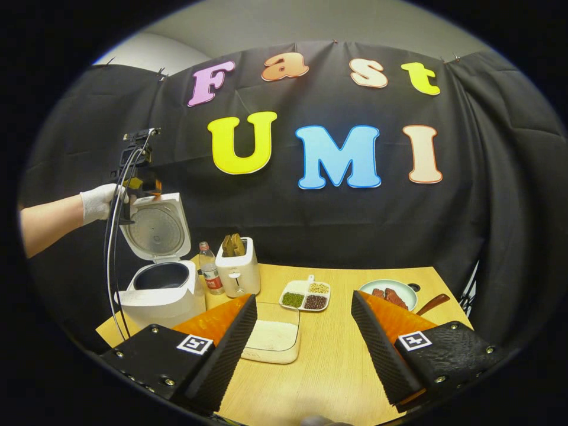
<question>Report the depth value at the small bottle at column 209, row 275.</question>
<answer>57.9 centimeters</answer>
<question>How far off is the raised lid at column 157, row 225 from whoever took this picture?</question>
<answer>50.7 centimeters</answer>
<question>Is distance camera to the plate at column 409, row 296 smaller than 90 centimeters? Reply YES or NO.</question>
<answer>YES</answer>
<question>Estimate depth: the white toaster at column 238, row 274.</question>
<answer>55.2 centimeters</answer>
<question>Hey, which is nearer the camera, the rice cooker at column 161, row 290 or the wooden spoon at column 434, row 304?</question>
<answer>The wooden spoon</answer>
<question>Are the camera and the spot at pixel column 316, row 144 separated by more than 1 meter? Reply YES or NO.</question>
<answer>NO</answer>
